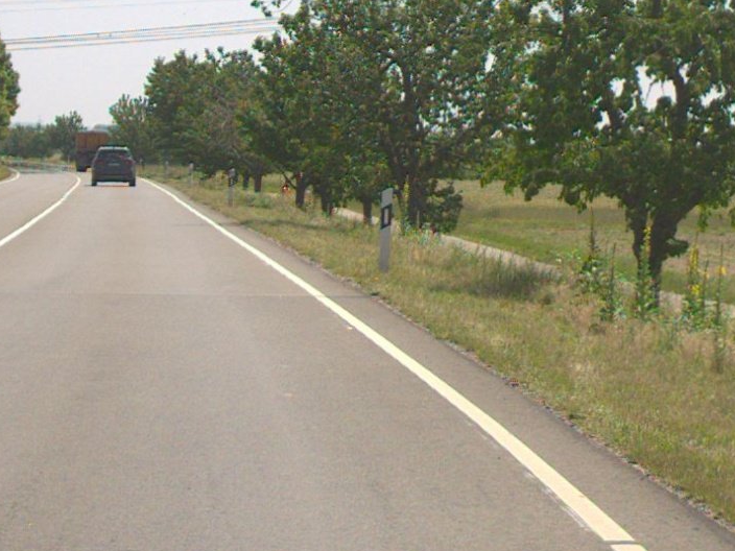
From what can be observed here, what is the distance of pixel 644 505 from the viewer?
15.3m

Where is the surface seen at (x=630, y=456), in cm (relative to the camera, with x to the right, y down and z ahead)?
(131, 89, 1787)

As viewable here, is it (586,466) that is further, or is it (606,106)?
(606,106)

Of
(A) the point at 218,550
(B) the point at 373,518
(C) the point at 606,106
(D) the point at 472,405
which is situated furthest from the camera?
(C) the point at 606,106

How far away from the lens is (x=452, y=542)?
13799 mm

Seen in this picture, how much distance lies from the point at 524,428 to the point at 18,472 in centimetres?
386

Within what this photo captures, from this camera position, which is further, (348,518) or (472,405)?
(472,405)

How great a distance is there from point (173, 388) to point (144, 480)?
6.08 meters

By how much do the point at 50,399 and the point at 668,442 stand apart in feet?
15.3

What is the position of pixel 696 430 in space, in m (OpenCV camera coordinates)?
(1.78, 0.84, 19.49)

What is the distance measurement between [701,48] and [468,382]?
16.9 metres

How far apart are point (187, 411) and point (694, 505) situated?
5.64 meters

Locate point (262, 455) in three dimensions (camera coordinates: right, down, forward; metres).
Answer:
(-0.51, 0.88, 17.61)

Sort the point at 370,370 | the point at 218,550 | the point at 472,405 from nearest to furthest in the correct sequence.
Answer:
the point at 218,550, the point at 472,405, the point at 370,370

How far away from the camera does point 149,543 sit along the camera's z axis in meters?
13.7

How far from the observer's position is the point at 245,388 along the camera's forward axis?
22296 millimetres

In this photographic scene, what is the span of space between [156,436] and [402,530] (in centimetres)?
461

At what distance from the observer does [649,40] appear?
137ft

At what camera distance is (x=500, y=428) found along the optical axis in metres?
19.6

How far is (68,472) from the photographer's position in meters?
16.6

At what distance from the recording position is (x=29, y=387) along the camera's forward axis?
873 inches

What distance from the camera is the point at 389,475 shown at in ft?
54.8

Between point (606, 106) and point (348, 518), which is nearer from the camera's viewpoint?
point (348, 518)
